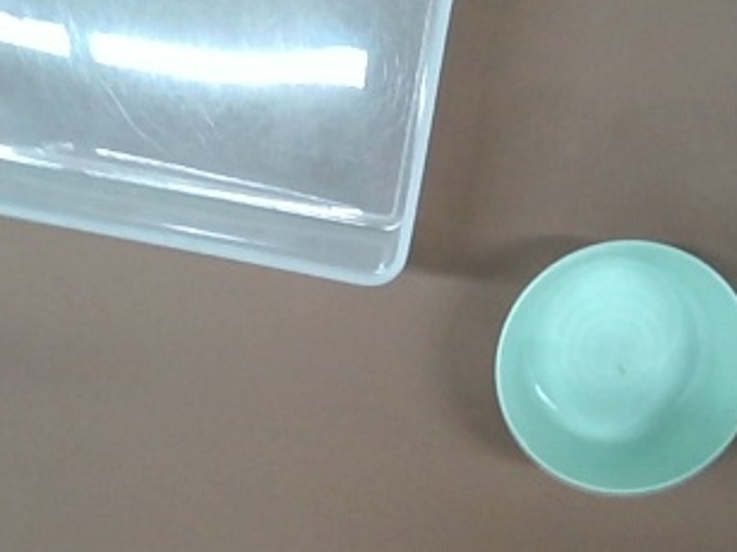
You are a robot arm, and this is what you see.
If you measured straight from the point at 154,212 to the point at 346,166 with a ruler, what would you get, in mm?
93 millimeters
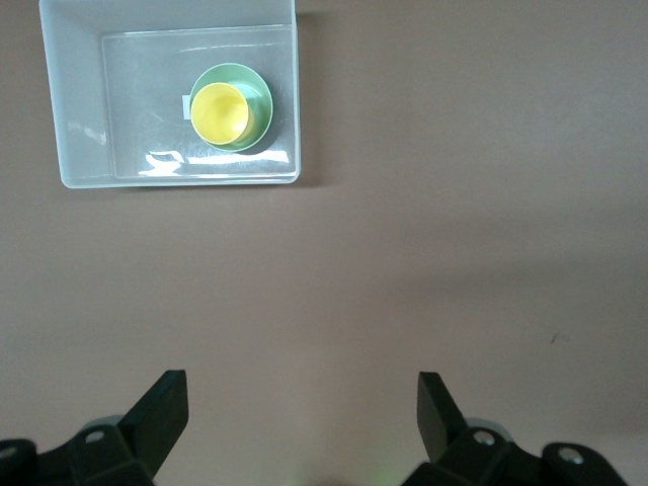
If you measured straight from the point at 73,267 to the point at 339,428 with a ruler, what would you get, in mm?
517 millimeters
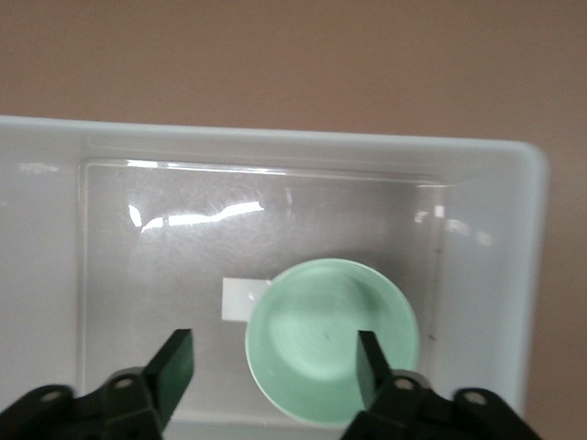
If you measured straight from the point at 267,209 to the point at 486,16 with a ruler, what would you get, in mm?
228 millimeters
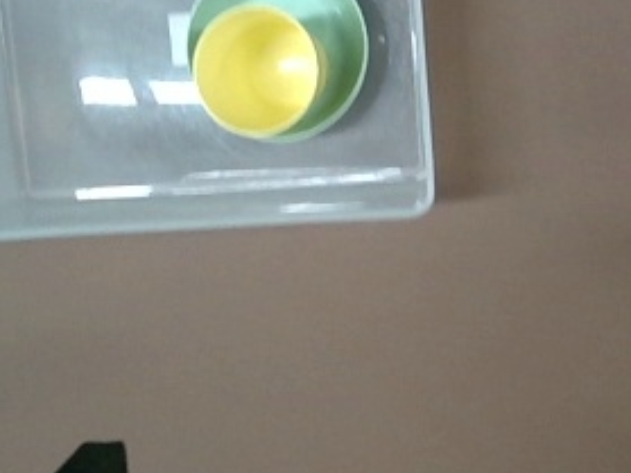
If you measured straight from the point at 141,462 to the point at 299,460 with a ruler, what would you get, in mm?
119 millimeters
